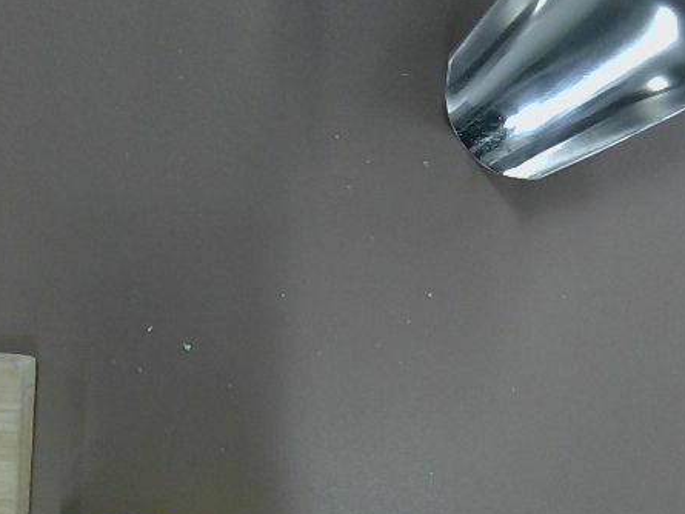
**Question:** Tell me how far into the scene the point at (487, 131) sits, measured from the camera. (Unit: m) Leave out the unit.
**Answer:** 0.330

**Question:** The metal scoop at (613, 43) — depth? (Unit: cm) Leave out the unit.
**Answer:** 31.1

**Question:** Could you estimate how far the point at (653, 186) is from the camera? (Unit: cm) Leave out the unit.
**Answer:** 33.7

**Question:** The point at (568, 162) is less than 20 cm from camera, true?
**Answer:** no

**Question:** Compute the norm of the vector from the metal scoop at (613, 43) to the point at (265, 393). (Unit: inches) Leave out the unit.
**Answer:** 9.0

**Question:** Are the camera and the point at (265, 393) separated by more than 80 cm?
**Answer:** no

